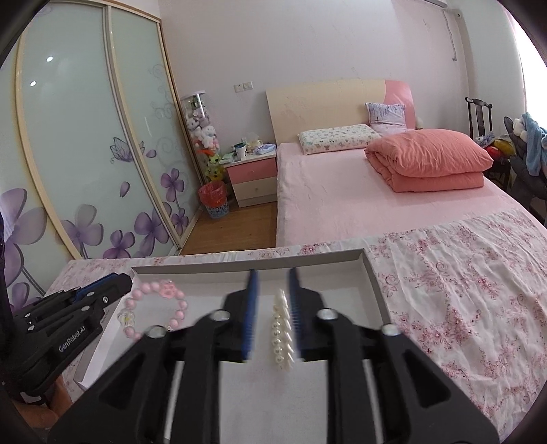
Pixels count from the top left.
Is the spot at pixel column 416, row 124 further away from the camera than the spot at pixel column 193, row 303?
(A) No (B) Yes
(B)
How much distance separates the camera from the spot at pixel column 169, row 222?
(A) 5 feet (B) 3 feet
(A)
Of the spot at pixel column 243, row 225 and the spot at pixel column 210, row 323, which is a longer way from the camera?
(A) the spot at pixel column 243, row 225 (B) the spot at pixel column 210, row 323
(A)
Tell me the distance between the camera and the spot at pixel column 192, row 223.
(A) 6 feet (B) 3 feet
(A)
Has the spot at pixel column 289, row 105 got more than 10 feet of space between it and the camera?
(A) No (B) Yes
(A)
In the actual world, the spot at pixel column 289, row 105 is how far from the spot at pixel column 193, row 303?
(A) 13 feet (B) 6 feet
(B)
